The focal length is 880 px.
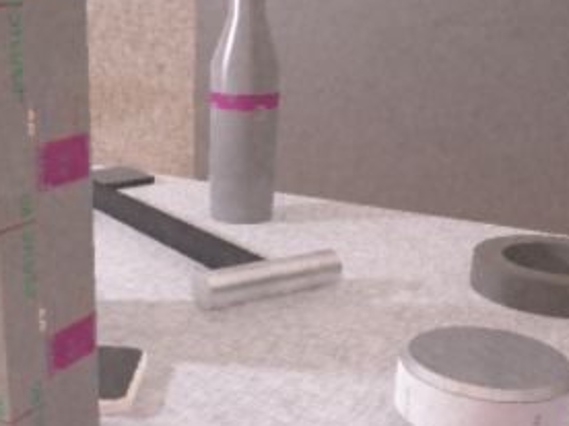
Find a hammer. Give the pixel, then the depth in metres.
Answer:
(219, 254), 0.646 metres

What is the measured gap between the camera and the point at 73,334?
0.304m

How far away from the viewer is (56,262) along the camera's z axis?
0.952 ft

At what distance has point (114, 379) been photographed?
0.463 metres

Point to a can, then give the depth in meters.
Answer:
(485, 389), 0.419 meters

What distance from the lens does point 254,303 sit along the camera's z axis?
608 millimetres

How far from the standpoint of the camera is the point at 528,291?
61.2 centimetres
